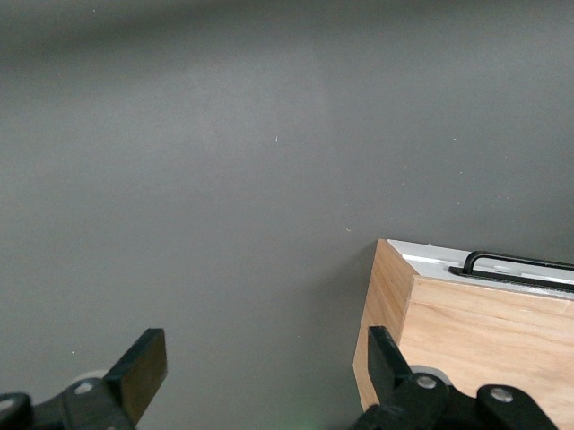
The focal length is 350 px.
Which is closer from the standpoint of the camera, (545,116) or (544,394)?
(544,394)

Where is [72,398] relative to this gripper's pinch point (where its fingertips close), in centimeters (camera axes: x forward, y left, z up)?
(-6.1, 5.5, 0.8)

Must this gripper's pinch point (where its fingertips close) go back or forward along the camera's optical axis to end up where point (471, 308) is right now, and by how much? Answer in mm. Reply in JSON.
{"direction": "forward", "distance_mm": 256}

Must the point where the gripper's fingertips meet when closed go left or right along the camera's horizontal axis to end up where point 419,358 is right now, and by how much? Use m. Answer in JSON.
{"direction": "right", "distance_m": 0.173}

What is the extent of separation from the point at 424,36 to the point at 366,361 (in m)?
0.548

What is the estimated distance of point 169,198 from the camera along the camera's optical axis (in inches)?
24.61

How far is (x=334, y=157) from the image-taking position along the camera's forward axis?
60.3 centimetres

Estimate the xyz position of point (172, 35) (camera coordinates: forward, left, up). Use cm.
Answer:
(58.0, 19.7, 30.9)

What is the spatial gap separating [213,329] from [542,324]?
522 millimetres

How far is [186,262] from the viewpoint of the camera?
644 millimetres

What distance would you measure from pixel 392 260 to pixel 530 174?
12.00 inches

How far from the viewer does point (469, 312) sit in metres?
0.421

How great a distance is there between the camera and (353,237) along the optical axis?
0.625 meters

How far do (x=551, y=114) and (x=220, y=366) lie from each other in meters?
0.746

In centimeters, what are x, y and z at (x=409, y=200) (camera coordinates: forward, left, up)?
(61.1, -21.0, 3.3)

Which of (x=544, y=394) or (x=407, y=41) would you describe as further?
(x=407, y=41)

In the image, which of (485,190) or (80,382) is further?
(485,190)

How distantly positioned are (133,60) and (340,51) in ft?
1.154

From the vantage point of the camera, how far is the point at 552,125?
1.909ft

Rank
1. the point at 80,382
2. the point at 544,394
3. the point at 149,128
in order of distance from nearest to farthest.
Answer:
the point at 80,382 → the point at 544,394 → the point at 149,128

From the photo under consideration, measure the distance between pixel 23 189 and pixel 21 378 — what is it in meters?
0.385

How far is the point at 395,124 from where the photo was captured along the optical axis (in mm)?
591

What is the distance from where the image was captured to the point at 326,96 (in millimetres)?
587

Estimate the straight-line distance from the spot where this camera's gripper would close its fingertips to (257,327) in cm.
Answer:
51.8

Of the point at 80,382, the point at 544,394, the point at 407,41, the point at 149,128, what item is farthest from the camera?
the point at 149,128

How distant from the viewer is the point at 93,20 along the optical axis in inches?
22.84

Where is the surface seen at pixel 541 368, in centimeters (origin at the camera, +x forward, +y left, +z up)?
(43.0, -31.4, -18.7)
